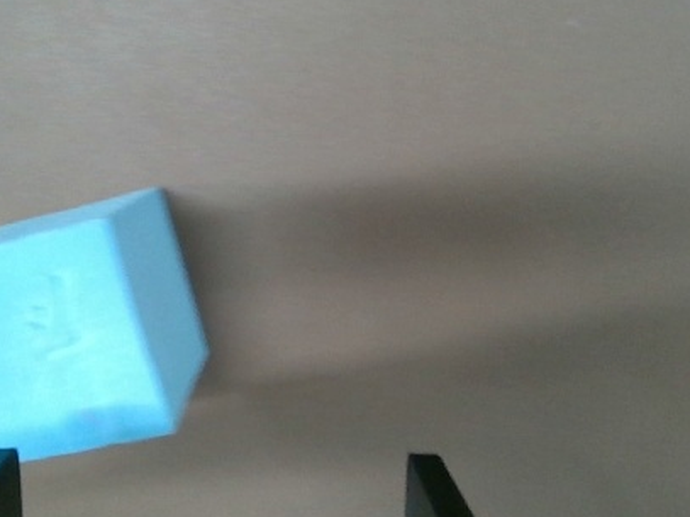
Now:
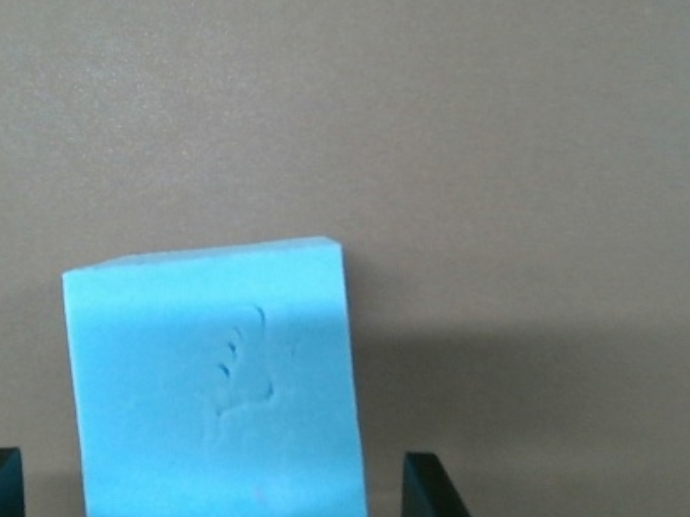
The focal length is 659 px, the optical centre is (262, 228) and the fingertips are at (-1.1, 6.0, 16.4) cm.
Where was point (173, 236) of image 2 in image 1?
[37, 202]
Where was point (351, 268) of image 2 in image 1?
[184, 208]
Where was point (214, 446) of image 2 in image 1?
[42, 384]
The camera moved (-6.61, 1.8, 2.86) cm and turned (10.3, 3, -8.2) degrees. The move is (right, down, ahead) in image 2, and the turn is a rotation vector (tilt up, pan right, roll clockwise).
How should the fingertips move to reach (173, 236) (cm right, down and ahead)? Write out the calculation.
Same point in image 1: (37, 202)
Lens distortion: small
Corrected for the turn = (37, 202) rotated by (-10.3, -3, 8.2) degrees = (-6, 286)
Shift in x = -6 − 173 = -179 px
Pixels from centre = -6 − 262 = -268 px
Depth = (focal length × move right − pixels from centre × move ahead) / shift = (659 × (-6.61) − (-268) × 2.86) / (-179) = (-4355.99 − (-766.48)) / (-179) = -3589.51 / (-179) = 20.1 cm
Right of the camera = (x − centre x) × depth / focal length = (173 − 262) × 20.1 / 659 = -2.7 cm
Down from the camera = (y − centre y) × depth / focal length = (236 − 228) × 20.1 / 659 = 0.2 cm
Offset = (right, down, depth) − fingertips = (-2.7, 0.2, 20.1) − (-1.1, 6.0, 16.4) = (-1.6, -5.8, 3.7) cm
Would closing now pinch that exact spot? no
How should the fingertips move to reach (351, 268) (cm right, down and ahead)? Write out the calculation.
Same point in image 1: (184, 208)
Lens distortion: small
Corrected for the turn = (184, 208) rotated by (-10.3, -3, 8.2) degrees = (143, 313)
Shift in x = 143 − 351 = -208 px
Pixels from centre = 143 − 262 = -119 px
Depth = (focal length × move right − pixels from centre × move ahead) / shift = (659 × (-6.61) − (-119) × 2.86) / (-208) = (-4355.99 − (-340.34)) / (-208) = -4015.65 / (-208) = 19.3 cm
Right of the camera = (x − centre x) × depth / focal length = (351 − 262) × 19.3 / 659 = 2.6 cm
Down from the camera = (y − centre y) × depth / focal length = (268 − 228) × 19.3 / 659 = 1.2 cm
Offset = (right, down, depth) − fingertips = (2.6, 1.2, 19.3) − (-1.1, 6.0, 16.4) = (3.7, -4.8, 2.9) cm
Would closing now pinch that exact spot? no
